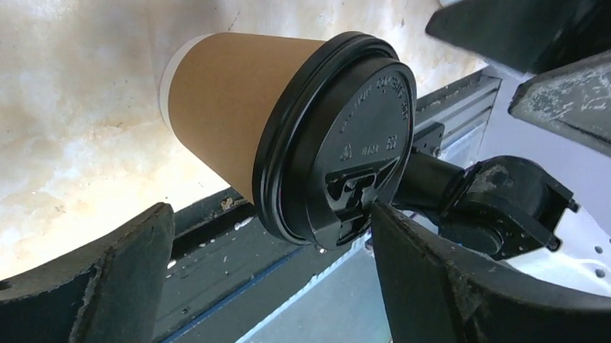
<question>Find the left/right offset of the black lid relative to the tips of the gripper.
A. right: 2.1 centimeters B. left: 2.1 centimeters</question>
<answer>A</answer>
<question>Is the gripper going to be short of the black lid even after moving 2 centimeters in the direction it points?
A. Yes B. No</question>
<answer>B</answer>
